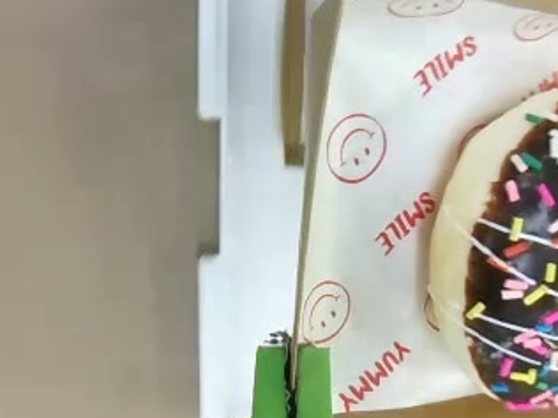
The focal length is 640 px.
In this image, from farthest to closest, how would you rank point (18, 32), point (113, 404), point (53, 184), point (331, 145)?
point (113, 404) > point (53, 184) > point (18, 32) > point (331, 145)

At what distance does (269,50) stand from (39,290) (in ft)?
0.797

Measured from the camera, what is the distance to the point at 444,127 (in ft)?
0.541

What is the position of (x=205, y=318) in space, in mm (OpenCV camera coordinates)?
(-53, 79, 458)

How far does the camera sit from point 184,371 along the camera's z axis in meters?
0.499

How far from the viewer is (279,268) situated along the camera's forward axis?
1.563 feet

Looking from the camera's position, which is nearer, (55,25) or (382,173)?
(382,173)

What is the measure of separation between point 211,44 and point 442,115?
26.4 centimetres

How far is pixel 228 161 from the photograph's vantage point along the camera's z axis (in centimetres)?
43.7

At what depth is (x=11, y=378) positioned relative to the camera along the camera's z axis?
473mm

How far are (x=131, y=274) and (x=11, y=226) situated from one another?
3.77 inches

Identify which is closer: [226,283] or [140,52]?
[140,52]

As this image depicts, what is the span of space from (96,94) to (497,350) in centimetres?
33.8

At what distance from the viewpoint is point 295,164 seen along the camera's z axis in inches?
17.97

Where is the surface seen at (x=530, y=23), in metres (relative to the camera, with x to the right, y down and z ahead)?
(0.071, -0.052, 0.167)

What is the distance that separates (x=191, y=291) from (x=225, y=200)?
8.2cm

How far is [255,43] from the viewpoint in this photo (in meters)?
0.421

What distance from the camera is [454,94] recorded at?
164mm

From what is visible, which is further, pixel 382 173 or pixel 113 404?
pixel 113 404

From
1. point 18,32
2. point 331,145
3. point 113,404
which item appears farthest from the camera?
point 113,404

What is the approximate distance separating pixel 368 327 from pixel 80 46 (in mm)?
313

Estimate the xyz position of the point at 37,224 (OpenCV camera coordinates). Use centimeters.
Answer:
(-17.3, 1.2, 44.0)

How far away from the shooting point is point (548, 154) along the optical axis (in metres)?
0.149
